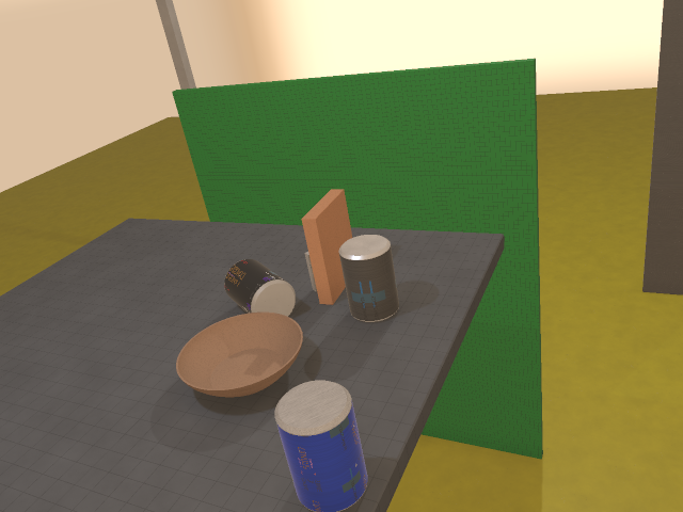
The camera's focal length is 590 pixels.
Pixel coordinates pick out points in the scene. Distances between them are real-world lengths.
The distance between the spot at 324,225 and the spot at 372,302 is 14 cm.
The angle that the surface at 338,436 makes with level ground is 90°.
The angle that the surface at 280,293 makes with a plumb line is 0°.
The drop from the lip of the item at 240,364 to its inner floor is 4 cm.
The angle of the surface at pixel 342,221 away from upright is 0°.
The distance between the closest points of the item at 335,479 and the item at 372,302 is 25 cm.
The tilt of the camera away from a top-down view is 63°.
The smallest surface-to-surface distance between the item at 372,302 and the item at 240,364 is 9 cm.
